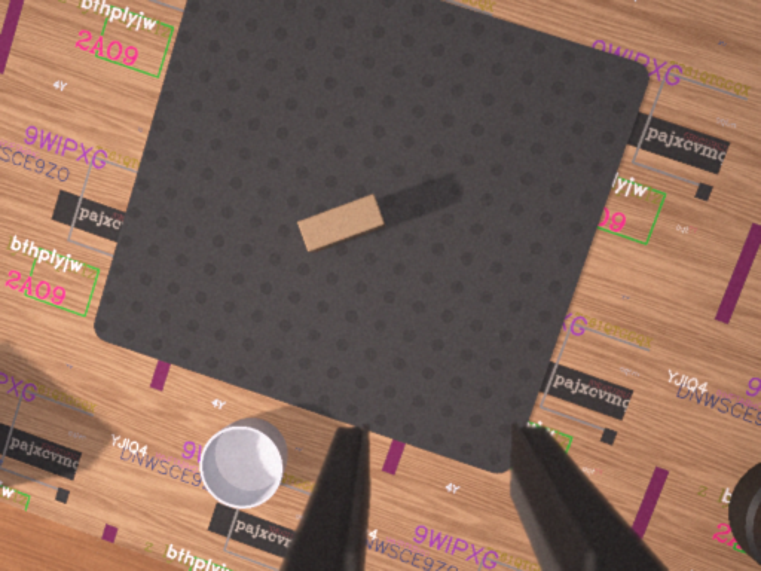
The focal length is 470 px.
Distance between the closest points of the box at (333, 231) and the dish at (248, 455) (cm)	14 cm
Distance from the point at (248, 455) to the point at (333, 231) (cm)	19 cm
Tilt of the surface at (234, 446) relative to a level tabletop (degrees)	0 degrees
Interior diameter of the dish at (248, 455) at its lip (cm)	6 cm
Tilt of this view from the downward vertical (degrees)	4 degrees
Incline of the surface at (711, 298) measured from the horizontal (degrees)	0 degrees
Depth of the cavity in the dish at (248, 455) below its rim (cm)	2 cm
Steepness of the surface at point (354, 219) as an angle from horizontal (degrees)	0 degrees
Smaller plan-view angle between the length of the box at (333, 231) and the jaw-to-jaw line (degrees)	19 degrees
